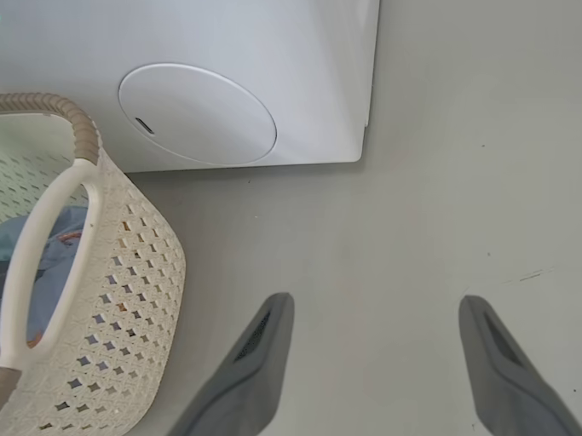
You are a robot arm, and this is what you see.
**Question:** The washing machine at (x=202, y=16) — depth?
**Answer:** 0.23 metres

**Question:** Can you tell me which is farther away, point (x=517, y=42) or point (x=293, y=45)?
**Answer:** Point (x=517, y=42)

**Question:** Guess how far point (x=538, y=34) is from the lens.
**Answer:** 0.35 metres

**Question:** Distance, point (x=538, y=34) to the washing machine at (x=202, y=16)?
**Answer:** 0.30 metres

